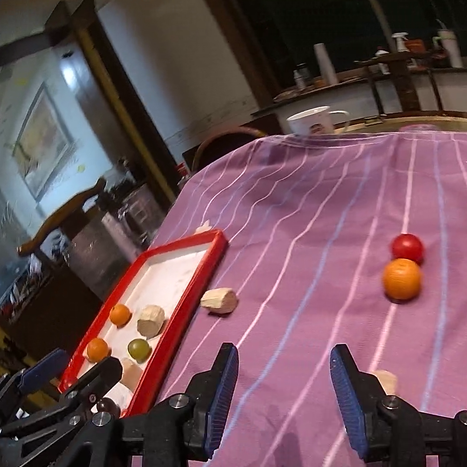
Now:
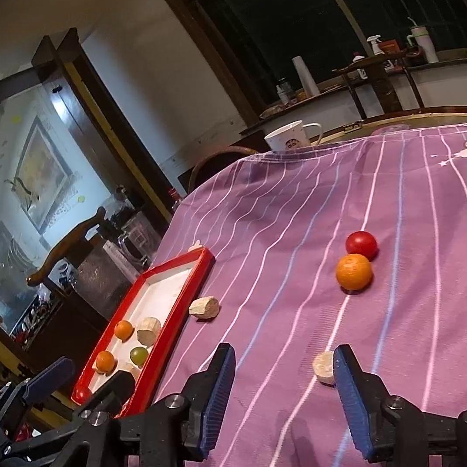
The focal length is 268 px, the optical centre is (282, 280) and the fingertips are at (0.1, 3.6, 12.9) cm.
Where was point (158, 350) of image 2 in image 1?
[164, 345]
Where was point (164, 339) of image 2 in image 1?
[171, 333]
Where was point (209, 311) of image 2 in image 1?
[226, 306]
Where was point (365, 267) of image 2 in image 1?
[417, 275]
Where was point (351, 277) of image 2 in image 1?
[402, 285]
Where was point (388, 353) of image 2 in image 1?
[442, 374]
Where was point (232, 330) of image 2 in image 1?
[254, 330]
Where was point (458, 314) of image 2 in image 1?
out of view
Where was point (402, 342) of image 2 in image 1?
[457, 364]
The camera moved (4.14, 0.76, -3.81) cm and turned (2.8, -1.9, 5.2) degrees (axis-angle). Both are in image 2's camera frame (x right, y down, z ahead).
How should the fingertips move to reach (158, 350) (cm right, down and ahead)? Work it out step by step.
Match in image 1: (164, 345)
Lens distortion: too large to triangulate
Estimated depth ~ 28.9 cm
Right of the camera ~ -14.9 cm
Down from the camera ~ 8.4 cm
From the fingertips = (right, down, depth) - fingertips = (-14.9, 8.4, 28.9) - (0.1, 3.6, 12.9) = (-15.0, 4.8, 16.0) cm
Between the fingers? no
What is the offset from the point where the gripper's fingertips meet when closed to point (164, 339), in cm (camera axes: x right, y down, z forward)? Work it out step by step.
Match in image 1: (171, 333)
Lens distortion: too large to triangulate
Estimated depth ~ 30.1 cm
Right of the camera ~ -14.5 cm
Down from the camera ~ 7.3 cm
From the fingertips = (right, down, depth) - fingertips = (-14.5, 7.3, 30.1) - (0.1, 3.6, 12.9) = (-14.6, 3.7, 17.2) cm
Between the fingers? no
